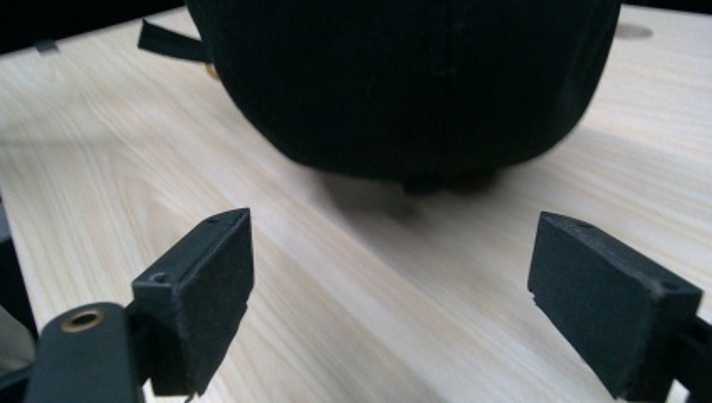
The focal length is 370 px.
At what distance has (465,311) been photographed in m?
0.155

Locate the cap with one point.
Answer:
(403, 83)

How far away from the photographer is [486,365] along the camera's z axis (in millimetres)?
138

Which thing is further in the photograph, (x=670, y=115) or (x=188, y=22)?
(x=188, y=22)

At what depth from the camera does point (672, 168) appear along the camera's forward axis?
20.9 centimetres

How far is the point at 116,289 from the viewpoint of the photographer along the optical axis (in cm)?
18.0

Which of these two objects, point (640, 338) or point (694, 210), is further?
point (694, 210)

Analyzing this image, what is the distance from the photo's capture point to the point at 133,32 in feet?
1.679

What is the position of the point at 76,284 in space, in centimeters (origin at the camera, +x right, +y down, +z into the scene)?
(-14.3, 4.3, 18.5)

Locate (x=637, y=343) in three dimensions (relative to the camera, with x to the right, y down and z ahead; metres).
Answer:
(0.051, 0.026, 0.065)

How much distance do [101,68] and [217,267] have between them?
46.3cm

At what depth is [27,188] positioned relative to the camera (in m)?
0.251

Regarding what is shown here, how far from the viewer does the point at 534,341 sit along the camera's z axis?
14.3 centimetres

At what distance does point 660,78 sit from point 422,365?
30.7 cm

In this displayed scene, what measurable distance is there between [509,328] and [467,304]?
0.018m

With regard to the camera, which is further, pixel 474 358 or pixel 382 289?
pixel 382 289

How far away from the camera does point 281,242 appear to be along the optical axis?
0.193 m
